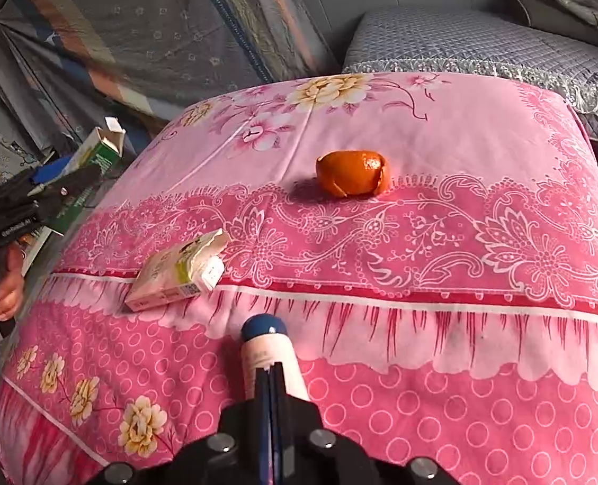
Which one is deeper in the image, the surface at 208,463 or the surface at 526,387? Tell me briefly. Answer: The surface at 526,387 is the more distant one.
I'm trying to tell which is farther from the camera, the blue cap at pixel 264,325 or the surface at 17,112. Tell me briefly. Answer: The surface at 17,112 lies farther out.
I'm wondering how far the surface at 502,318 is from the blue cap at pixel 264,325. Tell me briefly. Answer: It comes to 15.8 centimeters.
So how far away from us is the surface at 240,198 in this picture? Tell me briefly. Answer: The depth is 34.4 centimeters.
